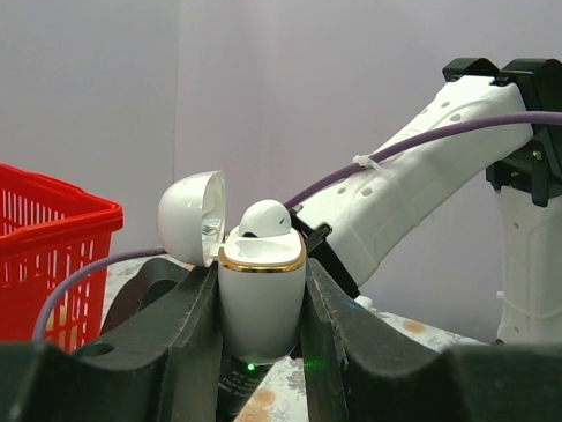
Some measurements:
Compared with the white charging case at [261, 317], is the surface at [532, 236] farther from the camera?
Yes
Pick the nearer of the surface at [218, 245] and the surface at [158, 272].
surface at [218, 245]
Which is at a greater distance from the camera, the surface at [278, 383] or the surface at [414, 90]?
surface at [414, 90]
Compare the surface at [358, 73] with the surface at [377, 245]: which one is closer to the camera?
surface at [377, 245]
